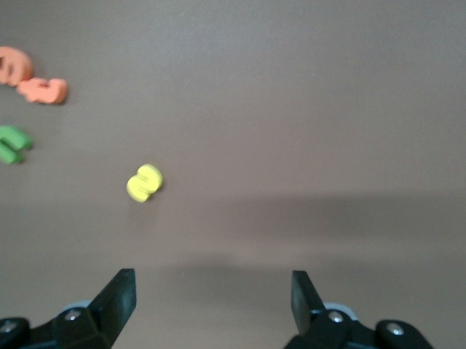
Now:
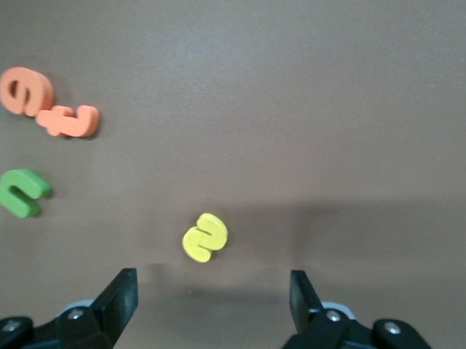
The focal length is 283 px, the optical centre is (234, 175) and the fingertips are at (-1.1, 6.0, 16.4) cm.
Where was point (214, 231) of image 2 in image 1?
[151, 177]
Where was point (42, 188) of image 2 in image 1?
[24, 142]
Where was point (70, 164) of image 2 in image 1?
[45, 124]
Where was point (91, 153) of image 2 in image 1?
[60, 116]
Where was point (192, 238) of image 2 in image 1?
[134, 183]
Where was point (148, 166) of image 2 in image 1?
[104, 127]
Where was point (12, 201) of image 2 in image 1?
[1, 151]
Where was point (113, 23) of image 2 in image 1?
[77, 14]
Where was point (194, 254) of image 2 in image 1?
[134, 195]
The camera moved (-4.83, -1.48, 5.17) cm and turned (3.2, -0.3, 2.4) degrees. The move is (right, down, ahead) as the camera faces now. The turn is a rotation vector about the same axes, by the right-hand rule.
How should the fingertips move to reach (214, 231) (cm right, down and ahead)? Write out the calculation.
Match in image 1: (151, 177)
Lens distortion: small
Without the rotation = (151, 177) rotated by (-3.2, 0.3, -2.4) degrees = (153, 196)
Disparity in x = 153 - 214 = -61 px
Pixels from centre = 153 - 234 = -81 px
Depth = (focal length · move right - pixels from centre · move ahead) / disparity = (283 · (-4.83) - (-81) · 5.17) / (-61) = (-1366.89 - (-418.77)) / (-61) = -948.12 / (-61) = 15.5 cm
Right of the camera = (x - centre x) · depth / focal length = (214 - 234) · 15.5 / 283 = -1.1 cm
Down from the camera = (y - centre y) · depth / focal length = (231 - 175) · 15.5 / 283 = 3.1 cm
From the fingertips = (right, down, depth) - fingertips = (-1.1, 3.1, 15.5) - (-1.1, 6.0, 16.4) = (0.0, -2.9, -0.9) cm
Would the fingertips close on that exact spot? no
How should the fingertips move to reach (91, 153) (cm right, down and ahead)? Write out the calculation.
Match in image 1: (60, 116)
Lens distortion: small, but there's too little parallax to triangulate reliably
Depth ≈ 16.1 cm
Right of the camera = (x - centre x) · depth / focal length = (91 - 234) · 16.1 / 283 = -8.1 cm
Down from the camera = (y - centre y) · depth / focal length = (153 - 175) · 16.1 / 283 = -1.3 cm
From the fingertips = (right, down, depth) - fingertips = (-8.1, -1.3, 16.1) - (-1.1, 6.0, 16.4) = (-7.0, -7.3, -0.3) cm
Would the fingertips close on that exact spot? no
